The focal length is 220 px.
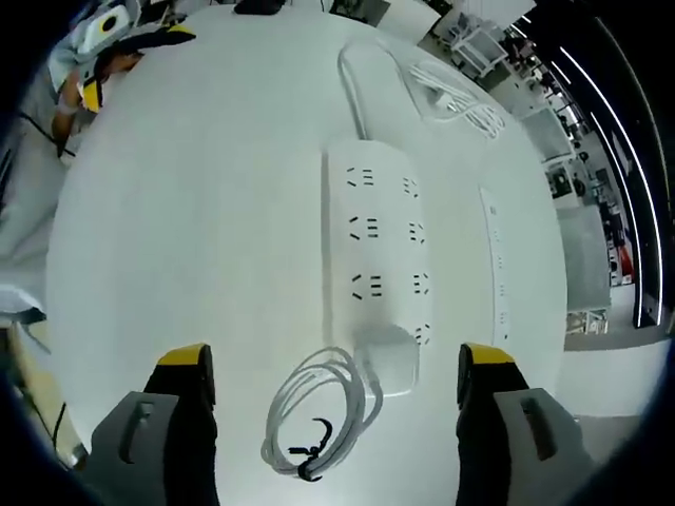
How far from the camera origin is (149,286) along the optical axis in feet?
0.426

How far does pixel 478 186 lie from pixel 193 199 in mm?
370

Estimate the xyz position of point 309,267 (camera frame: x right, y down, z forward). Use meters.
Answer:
(-0.022, 0.013, 0.179)

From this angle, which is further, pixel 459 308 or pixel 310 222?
pixel 459 308

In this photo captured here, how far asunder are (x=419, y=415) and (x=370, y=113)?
0.365 metres

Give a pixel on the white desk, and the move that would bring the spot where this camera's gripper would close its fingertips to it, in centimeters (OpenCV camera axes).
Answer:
(190, 242), offset (-12.8, -6.2, 2.1)

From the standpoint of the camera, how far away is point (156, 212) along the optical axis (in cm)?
14.1

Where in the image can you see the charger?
(389, 357)

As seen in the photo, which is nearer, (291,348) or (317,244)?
(291,348)

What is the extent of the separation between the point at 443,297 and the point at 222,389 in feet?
0.767

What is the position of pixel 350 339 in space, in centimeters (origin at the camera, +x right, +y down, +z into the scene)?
(1.0, 6.6, 15.6)

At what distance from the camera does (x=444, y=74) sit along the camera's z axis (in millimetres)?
272

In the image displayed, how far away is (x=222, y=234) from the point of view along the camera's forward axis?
0.159 m

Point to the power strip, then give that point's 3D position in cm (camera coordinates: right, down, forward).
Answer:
(378, 248), at (3.1, -0.2, 16.8)

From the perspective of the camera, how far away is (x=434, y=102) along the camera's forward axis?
0.952ft

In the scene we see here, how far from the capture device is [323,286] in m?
0.180

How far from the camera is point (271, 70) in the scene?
0.202 m

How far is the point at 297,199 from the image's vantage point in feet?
0.609

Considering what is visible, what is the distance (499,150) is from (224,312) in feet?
1.857

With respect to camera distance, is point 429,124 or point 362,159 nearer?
point 362,159
